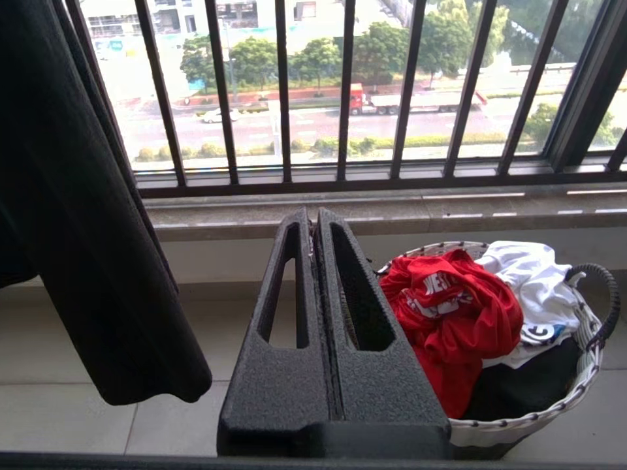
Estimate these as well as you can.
Q1. How far from the laundry basket seen at <580, 386> is point <309, 176>? No need to be exact.
A1. Approximately 26 in.

Q2. Which is closer: point <309, 176>, the red garment seen at <452, 313>?
A2. The red garment seen at <452, 313>.

Q3. Find the depth of the laundry basket seen at <580, 386>. No need to be exact.
A3. Approximately 24 in.

Q4. which one is more distant point <367, 46> or point <473, 365>
A4. Point <367, 46>.

Q5. So which is further, point <508, 278> or point <307, 130>?
A5. Point <307, 130>.

